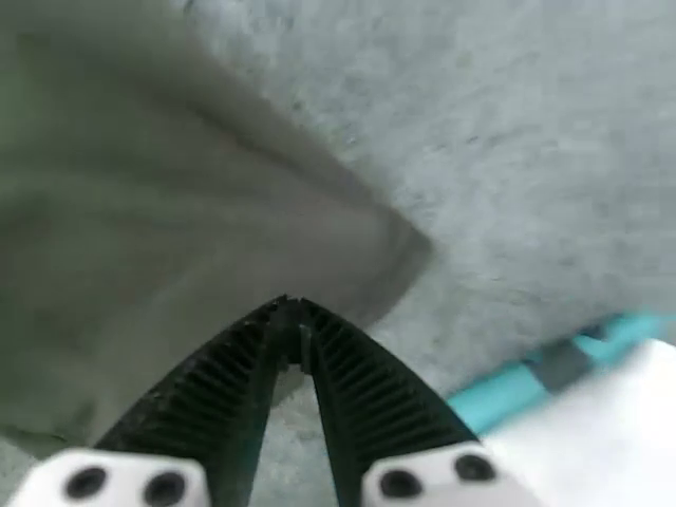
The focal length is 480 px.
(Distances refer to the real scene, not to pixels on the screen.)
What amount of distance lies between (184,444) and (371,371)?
0.04 m

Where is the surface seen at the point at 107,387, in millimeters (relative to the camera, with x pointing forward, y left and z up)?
(185, 86, -54)

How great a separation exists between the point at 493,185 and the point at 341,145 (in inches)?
2.25

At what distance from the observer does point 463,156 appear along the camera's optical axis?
0.556 ft

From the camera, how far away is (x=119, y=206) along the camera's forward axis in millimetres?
162

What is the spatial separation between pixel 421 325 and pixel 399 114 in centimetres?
8.3

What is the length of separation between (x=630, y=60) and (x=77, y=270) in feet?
0.67

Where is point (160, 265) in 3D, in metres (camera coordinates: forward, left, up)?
(0.171, 0.061, -0.007)

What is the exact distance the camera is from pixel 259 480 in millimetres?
213

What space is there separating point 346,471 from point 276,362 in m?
0.04

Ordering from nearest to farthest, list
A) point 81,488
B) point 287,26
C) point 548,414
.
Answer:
point 81,488
point 287,26
point 548,414

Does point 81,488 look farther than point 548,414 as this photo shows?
No

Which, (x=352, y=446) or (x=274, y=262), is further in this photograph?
(x=274, y=262)

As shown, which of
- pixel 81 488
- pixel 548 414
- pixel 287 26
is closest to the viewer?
pixel 81 488

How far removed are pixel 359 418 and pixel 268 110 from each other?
0.11 metres

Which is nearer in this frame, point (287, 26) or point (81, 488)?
point (81, 488)

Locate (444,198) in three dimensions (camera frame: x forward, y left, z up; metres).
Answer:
(0.174, -0.041, 0.018)

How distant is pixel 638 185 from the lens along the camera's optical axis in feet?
0.58

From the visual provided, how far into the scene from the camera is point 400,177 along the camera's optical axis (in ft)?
0.56

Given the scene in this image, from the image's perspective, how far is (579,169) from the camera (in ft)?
0.57

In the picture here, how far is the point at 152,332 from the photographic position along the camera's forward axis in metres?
0.18

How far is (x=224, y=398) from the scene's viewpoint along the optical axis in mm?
95

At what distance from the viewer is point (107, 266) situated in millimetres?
170
